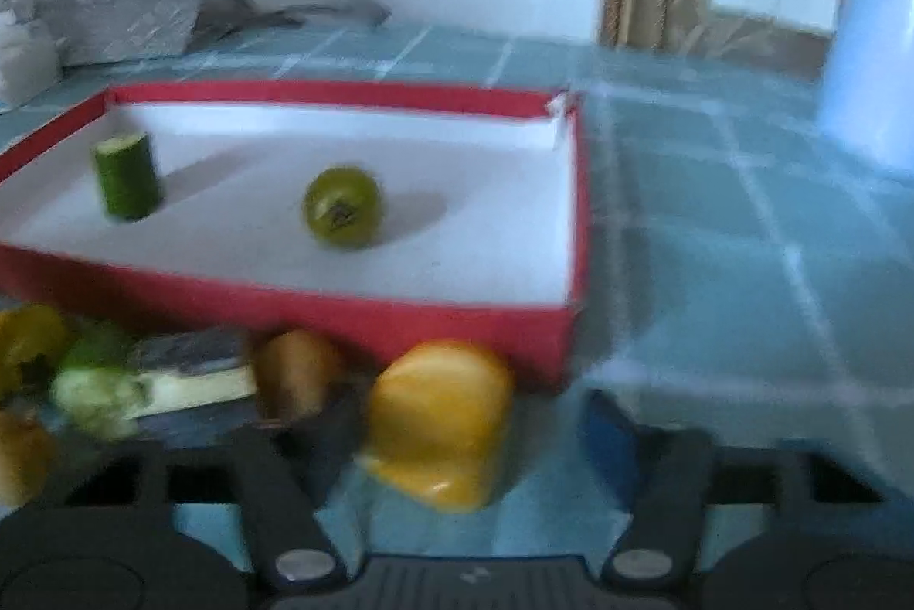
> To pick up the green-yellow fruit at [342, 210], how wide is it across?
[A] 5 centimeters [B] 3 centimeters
[B] 3 centimeters
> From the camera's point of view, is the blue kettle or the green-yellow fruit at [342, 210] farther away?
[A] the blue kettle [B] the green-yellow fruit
[A] the blue kettle
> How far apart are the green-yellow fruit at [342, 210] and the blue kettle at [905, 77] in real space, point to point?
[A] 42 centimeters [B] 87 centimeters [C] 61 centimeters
[A] 42 centimeters
